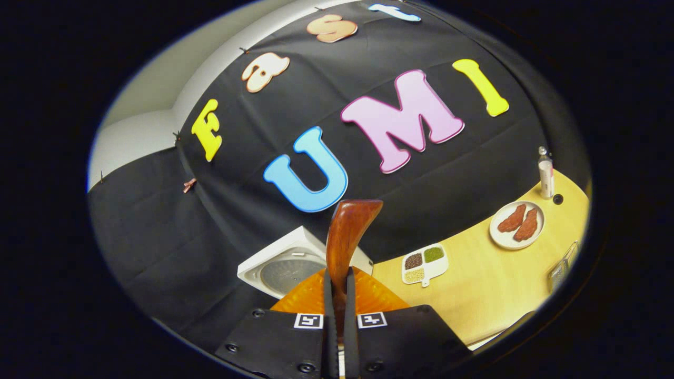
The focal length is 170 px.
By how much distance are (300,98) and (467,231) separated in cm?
81.9

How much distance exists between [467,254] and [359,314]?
1.674 ft

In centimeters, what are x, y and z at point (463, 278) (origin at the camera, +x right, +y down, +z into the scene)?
(34.6, 26.6, 31.0)

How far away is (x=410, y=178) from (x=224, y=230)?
92.1cm

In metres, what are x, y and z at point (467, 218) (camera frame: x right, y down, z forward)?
(0.526, 0.112, 0.531)

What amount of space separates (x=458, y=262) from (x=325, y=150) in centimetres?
62.0

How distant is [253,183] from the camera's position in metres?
0.68

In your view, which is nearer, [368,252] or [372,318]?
[372,318]

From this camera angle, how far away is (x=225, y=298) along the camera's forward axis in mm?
738

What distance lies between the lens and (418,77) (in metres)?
0.39

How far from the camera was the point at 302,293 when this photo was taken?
93 millimetres

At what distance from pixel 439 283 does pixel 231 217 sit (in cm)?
91.6

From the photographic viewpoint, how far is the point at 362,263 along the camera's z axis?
564mm

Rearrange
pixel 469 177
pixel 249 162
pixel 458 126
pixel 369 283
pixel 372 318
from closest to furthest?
pixel 372 318 < pixel 369 283 < pixel 458 126 < pixel 469 177 < pixel 249 162

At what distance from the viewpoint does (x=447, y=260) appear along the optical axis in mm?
405

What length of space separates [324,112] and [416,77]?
0.37 metres

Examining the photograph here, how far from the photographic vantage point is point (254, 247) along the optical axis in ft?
2.41

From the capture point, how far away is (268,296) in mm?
786

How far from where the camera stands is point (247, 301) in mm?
808

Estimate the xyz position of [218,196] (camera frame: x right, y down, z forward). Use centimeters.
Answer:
(-60.6, 1.6, 69.3)

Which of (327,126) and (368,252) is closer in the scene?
(327,126)

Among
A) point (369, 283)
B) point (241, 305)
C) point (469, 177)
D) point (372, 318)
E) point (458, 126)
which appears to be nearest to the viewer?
point (372, 318)

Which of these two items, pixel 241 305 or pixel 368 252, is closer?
pixel 368 252
